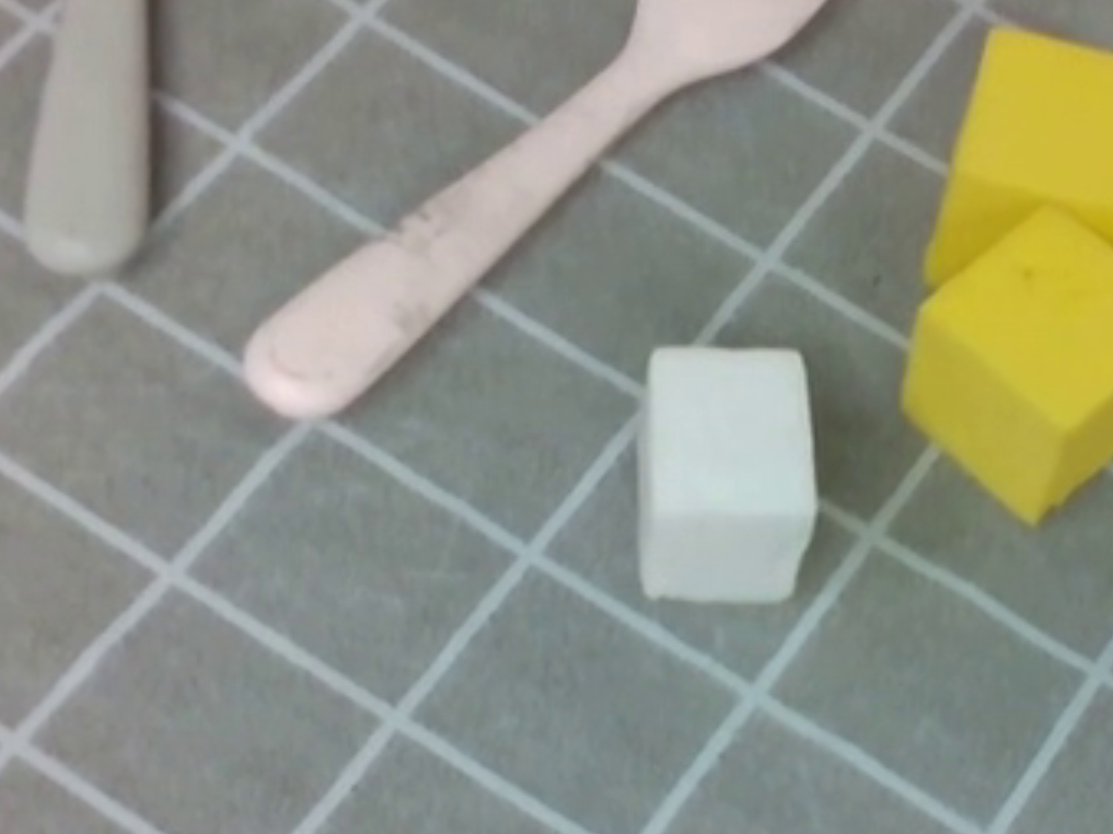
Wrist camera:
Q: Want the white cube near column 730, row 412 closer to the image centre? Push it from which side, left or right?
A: Right
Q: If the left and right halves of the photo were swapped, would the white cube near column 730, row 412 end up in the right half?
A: No
